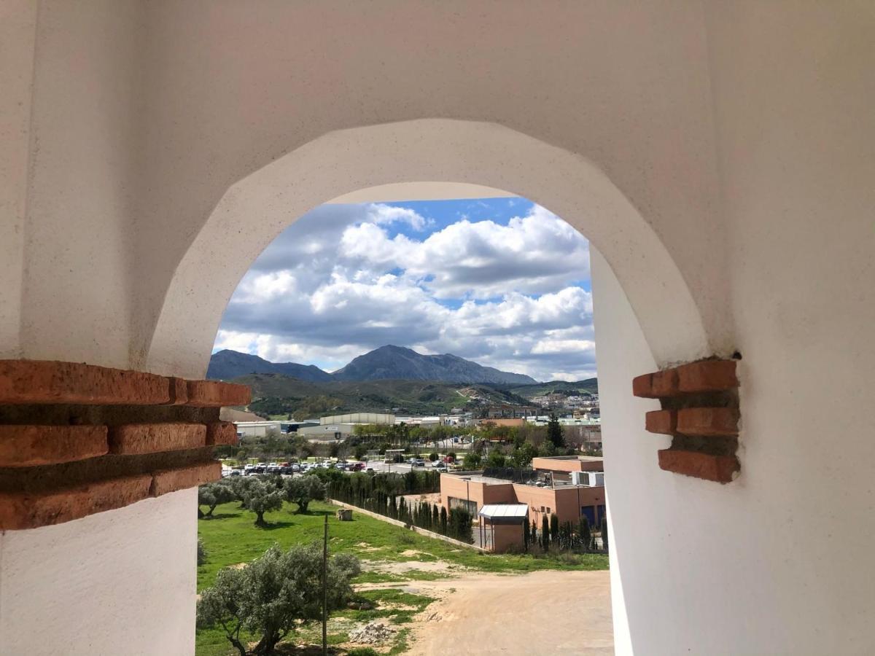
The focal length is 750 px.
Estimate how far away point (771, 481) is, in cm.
130.6
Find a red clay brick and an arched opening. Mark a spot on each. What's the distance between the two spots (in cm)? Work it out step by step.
Red clay brick: pixel (156, 437), depth ~ 133.1 cm
Arched opening: pixel (419, 167), depth ~ 142.1 cm
Offset across the image ~ 68.7 cm
Depth offset = 142.1 - 133.1 = 9.0 cm
Total distance = sqrt(offset across the image**2 + depth offset**2) = sqrt(68.7**2 + 9.0**2) = 69.3 cm
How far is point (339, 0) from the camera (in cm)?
136.9
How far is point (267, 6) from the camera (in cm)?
137.2
